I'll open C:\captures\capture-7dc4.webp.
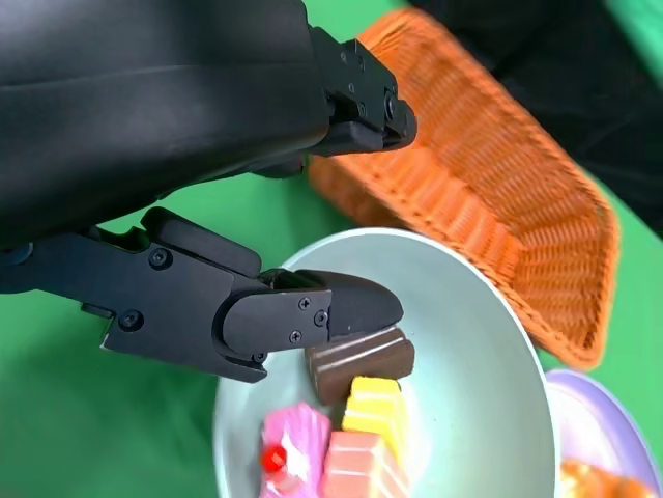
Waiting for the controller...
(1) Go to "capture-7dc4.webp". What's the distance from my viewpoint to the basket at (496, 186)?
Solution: 41.1 cm.
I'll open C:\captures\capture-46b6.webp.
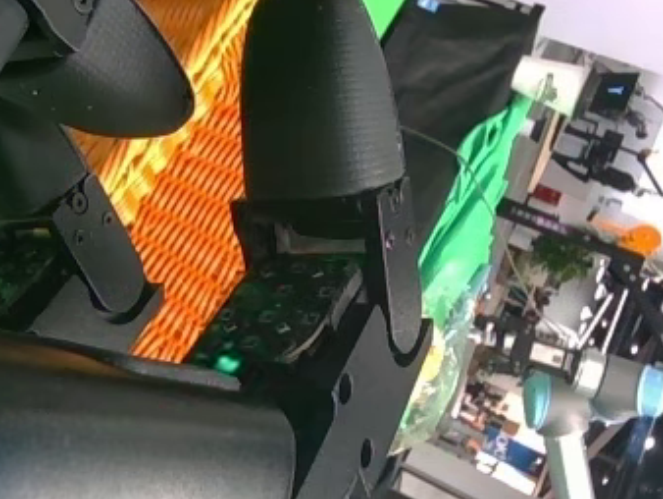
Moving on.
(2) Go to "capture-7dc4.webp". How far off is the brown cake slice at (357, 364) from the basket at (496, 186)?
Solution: 25.7 cm.
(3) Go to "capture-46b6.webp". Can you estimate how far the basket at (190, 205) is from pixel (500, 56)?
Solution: 86.6 cm.
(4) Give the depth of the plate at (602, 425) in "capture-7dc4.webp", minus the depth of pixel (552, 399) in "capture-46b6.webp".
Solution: -107.7 cm.
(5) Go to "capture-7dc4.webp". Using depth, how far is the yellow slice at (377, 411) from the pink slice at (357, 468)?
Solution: 3.2 cm.
